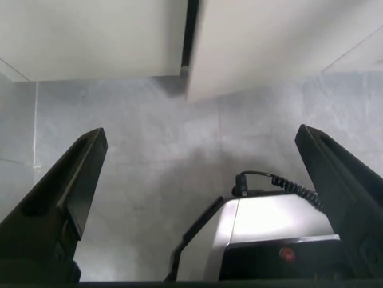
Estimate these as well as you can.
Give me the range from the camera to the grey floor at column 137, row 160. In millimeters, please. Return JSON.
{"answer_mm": 775}
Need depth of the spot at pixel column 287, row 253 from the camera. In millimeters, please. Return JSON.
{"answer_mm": 532}
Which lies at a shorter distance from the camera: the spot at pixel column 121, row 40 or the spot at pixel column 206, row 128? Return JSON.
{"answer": "spot at pixel column 121, row 40"}
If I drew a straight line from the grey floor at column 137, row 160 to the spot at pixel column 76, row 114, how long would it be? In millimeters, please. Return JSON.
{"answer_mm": 232}
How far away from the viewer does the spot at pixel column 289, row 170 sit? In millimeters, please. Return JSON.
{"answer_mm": 811}
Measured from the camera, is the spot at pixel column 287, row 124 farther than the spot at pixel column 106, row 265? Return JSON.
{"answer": true}
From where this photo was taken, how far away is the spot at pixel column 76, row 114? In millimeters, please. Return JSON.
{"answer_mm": 778}
